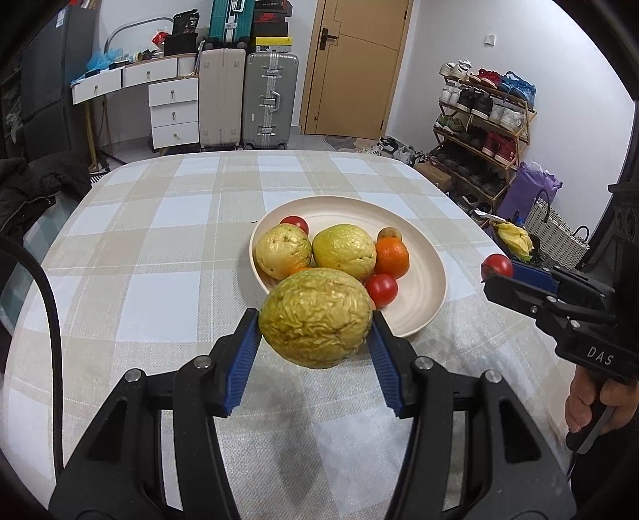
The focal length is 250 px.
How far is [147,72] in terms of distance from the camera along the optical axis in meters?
1.140

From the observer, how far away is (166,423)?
0.430 feet

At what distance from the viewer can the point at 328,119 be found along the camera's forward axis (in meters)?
2.373

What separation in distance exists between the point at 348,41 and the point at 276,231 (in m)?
2.628

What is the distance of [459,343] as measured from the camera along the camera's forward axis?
0.222 metres

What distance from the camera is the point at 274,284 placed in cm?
24.4

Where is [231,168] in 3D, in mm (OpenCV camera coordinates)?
(-162, -163, 452)

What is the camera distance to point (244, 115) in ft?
5.164

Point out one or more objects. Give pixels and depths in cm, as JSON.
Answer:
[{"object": "wrinkled guava", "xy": [315, 317], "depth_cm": 10.1}, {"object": "cream plate", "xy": [423, 296], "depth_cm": 26.5}, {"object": "table", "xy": [159, 248], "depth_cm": 26.6}]

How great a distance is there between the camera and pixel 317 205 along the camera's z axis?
1.138 ft

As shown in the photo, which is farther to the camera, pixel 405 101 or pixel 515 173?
pixel 405 101

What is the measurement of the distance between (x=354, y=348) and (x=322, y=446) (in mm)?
112

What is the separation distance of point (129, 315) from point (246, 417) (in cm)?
15.4

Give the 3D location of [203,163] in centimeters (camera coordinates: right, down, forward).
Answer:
(-23.2, -18.4, 46.0)

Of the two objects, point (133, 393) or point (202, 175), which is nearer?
point (133, 393)

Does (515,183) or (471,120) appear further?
(471,120)

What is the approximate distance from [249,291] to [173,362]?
0.106m

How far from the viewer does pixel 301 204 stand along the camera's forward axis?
335mm
